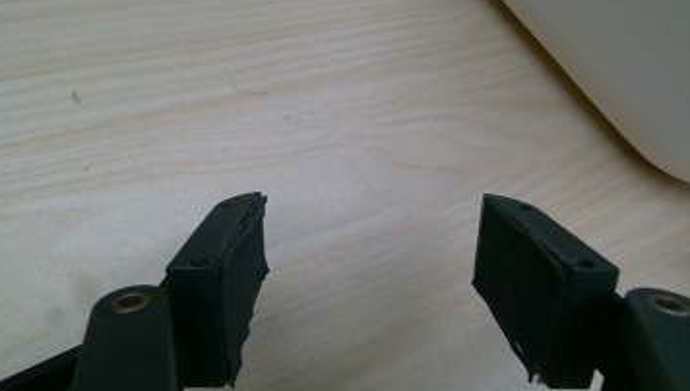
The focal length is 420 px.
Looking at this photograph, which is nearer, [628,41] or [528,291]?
[528,291]

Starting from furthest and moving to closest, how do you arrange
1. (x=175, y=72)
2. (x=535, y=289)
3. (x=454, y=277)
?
(x=175, y=72) > (x=454, y=277) > (x=535, y=289)

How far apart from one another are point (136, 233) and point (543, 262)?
0.344 feet

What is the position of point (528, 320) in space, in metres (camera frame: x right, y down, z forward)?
(0.035, 0.024, 0.080)

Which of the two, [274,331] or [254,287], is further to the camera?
[274,331]

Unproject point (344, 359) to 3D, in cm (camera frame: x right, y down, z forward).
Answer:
(0.0, 4.3, 11.0)

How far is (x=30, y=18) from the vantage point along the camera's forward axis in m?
0.153

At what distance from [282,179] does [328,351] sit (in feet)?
0.180

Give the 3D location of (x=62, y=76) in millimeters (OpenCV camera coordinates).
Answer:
(-96, -41, 142)

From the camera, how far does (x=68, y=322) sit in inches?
4.13

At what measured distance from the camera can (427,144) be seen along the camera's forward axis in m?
0.151

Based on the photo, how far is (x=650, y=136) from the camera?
148mm

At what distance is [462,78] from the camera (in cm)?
17.0

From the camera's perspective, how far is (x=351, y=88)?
158mm

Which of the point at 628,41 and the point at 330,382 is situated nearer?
the point at 330,382

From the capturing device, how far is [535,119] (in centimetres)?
16.5

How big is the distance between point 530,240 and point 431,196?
0.204 ft

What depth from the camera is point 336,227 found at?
0.424 ft

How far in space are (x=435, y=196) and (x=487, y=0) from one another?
11.3 centimetres

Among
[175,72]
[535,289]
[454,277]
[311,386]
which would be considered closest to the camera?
[535,289]

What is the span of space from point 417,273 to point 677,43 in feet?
0.351

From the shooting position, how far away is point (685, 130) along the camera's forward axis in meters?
0.139

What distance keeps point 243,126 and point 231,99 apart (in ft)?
0.041
